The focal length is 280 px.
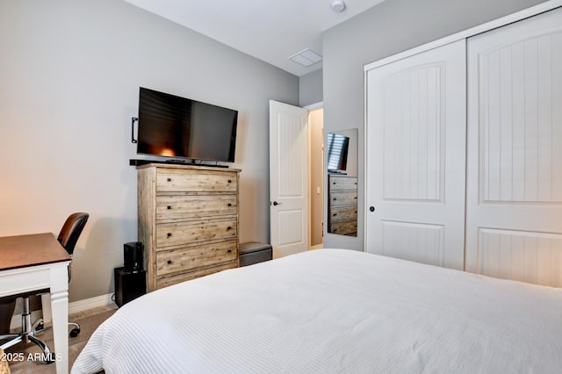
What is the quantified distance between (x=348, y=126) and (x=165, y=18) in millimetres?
2373

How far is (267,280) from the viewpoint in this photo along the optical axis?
4.29 feet

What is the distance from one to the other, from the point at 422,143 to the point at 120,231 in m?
3.02

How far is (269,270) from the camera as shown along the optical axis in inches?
57.7

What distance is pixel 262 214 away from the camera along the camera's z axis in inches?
165

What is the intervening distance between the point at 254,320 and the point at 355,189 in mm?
2325

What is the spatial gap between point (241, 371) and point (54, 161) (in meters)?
2.71

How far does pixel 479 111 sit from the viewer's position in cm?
221

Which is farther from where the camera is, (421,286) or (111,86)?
(111,86)

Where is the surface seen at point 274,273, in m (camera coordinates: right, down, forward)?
(-0.03, 0.43, 1.42)

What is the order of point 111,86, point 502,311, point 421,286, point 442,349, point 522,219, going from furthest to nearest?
1. point 111,86
2. point 522,219
3. point 421,286
4. point 502,311
5. point 442,349

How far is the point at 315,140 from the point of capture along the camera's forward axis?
207 inches

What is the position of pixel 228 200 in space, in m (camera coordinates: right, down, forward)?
(-0.58, 0.15, 3.16)

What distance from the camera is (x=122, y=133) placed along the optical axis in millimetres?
2867

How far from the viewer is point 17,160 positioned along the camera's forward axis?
2.32 metres

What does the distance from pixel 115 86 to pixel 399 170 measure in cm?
290

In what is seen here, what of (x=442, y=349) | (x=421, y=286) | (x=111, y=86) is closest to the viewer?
(x=442, y=349)

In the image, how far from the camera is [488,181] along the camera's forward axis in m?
2.16

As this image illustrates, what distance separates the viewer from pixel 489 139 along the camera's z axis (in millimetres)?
2164

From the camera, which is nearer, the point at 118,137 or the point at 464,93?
the point at 464,93

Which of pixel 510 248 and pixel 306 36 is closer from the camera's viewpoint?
pixel 510 248

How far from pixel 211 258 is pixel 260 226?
1273 mm

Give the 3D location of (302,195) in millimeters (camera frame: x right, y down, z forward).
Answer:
(338, 131, 4441)
